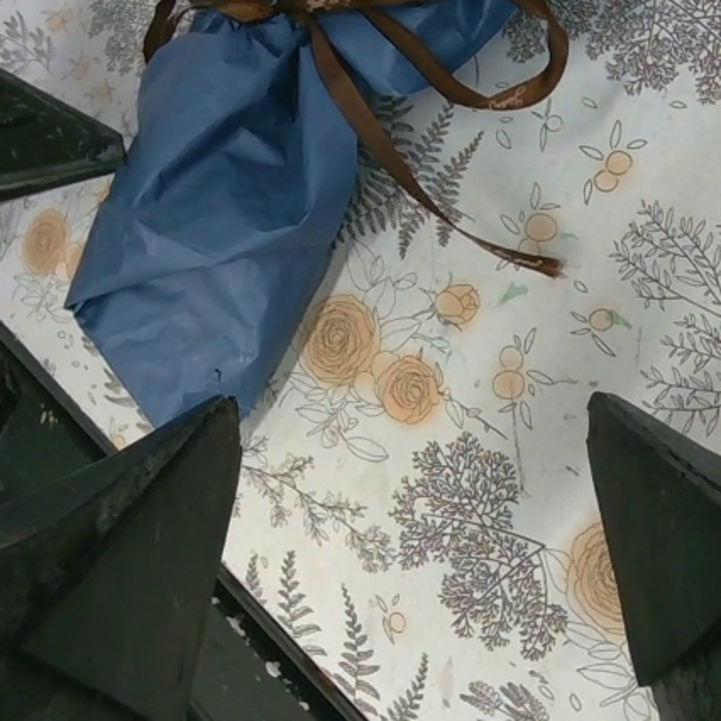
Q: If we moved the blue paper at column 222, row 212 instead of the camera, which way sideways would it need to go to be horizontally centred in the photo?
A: right
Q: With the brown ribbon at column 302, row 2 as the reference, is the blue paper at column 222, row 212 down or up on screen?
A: down
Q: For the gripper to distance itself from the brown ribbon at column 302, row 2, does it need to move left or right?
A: right
